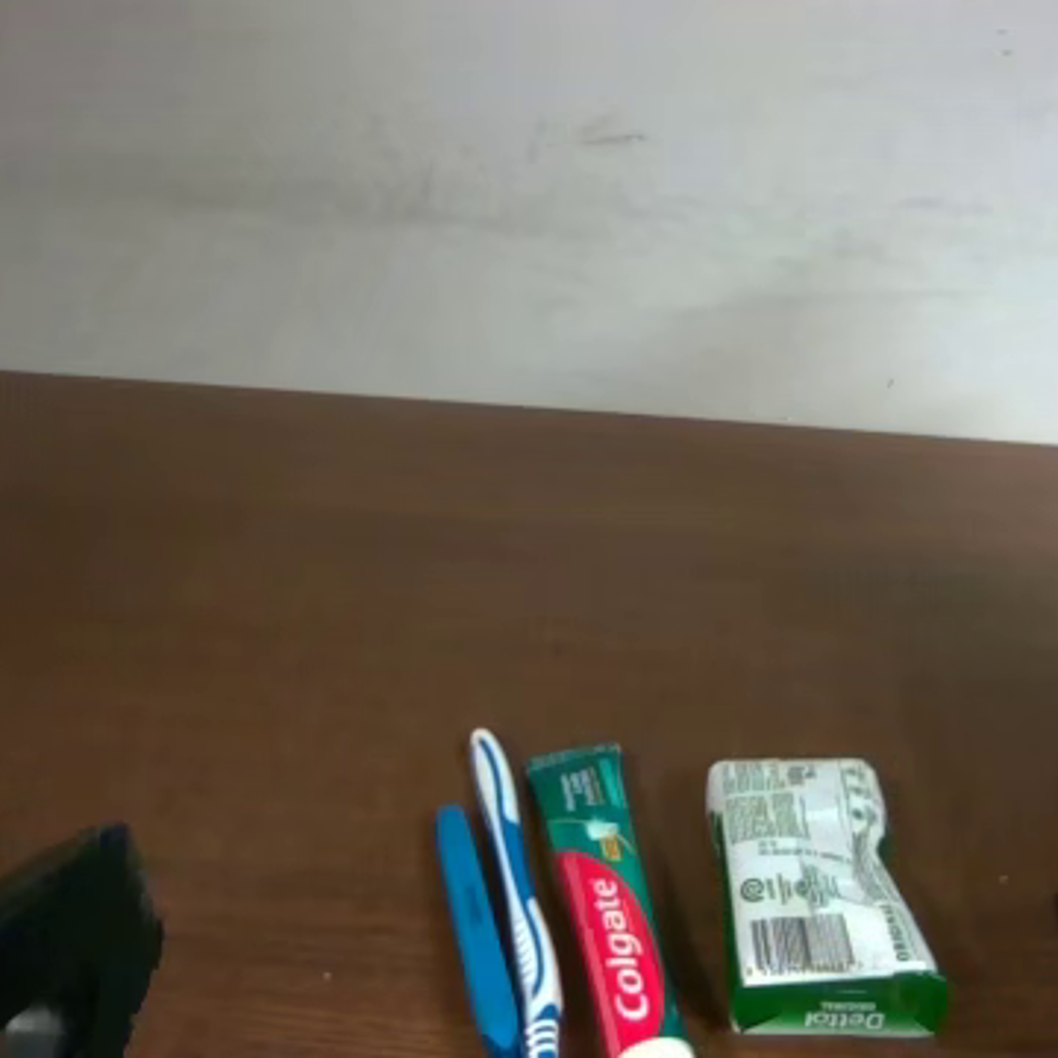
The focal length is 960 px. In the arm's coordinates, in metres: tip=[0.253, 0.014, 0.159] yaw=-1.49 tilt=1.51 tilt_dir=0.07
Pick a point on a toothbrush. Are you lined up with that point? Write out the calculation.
Toothbrush: at (536, 959)
Going straight down, the gripper lands: below the image
Error right in the image ~ -0.013 m
Error up in the image ~ 0.104 m
Image right, in the arm's axes = (cos(yaw), sin(yaw)) = (cos(-1.49), sin(-1.49)) = (0.081, -0.997)
Image up, in the arm's axes = (-sin(yaw), cos(yaw)) = (0.997, 0.081)
Move = error right * image right + error up * image up = -0.013 * (0.081, -0.997) + 0.104 * (0.997, 0.081) = (0.103, 0.021) m
Goal = tip + move = (0.253, 0.014) + (0.103, 0.021) = (0.356, 0.035) m
Distance to move = sqrt(0.103**2 + 0.021**2) = 0.105 m
Lined up (within 0.02 m)? 0.105 >= 0.02, so no
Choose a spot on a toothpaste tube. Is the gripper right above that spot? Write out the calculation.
Toothpaste tube: at (574, 777)
Going straight down, the gripper lands: below the image
Error right in the image ~ -0.005 m
Error up in the image ~ 0.177 m
Image right, in the arm's axes = (cos(yaw), sin(yaw)) = (cos(-1.49), sin(-1.49)) = (0.081, -0.997)
Image up, in the arm's axes = (-sin(yaw), cos(yaw)) = (0.997, 0.081)
Move = error right * image right + error up * image up = -0.005 * (0.081, -0.997) + 0.177 * (0.997, 0.081) = (0.176, 0.019) m
Goal = tip + move = (0.253, 0.014) + (0.176, 0.019) = (0.429, 0.033) m
Distance to move = sqrt(0.176**2 + 0.019**2) = 0.177 m
Lined up (within 0.02 m)? 0.177 >= 0.02, so no
